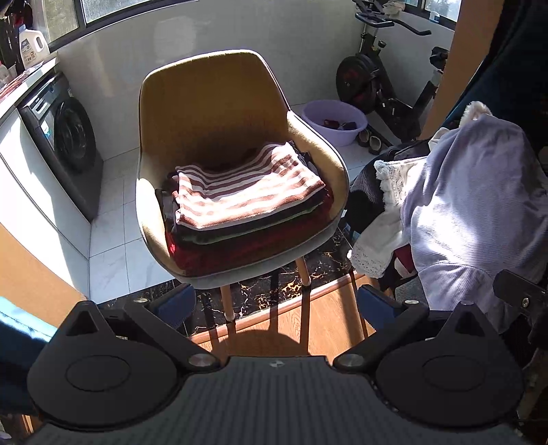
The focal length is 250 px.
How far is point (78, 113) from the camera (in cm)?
112.6
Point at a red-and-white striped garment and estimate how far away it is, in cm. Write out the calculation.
Position in the image: (273, 182)
Opposite edges: (178, 203), (309, 170)
Apparent size = sqrt((309 - 178)**2 + (203 - 170)**2) = 135 px
True size ~ 34.4 cm
Depth = focal length * true size / apparent size = 250 * 34.4 / 135 = 63.7 cm
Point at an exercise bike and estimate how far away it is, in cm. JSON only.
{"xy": [364, 85], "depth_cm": 153.6}
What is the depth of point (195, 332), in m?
0.933
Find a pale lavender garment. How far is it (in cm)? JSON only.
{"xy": [474, 214], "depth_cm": 42.4}
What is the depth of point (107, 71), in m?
1.146
